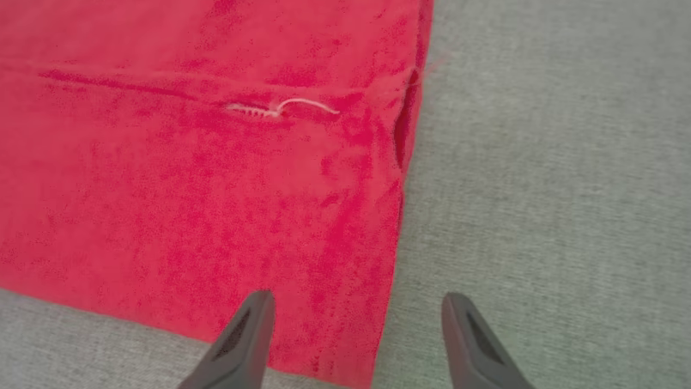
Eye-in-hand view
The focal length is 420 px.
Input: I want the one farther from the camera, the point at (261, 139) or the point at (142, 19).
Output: point at (142, 19)
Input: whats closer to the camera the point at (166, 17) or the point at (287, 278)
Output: point at (287, 278)
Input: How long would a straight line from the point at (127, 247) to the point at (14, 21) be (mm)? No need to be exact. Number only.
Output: 133
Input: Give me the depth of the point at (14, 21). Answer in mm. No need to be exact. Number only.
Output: 202
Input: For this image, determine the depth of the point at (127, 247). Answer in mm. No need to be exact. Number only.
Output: 158
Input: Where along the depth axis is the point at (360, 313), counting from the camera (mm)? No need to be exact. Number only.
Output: 143
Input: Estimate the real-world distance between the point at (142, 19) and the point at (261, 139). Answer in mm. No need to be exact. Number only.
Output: 87
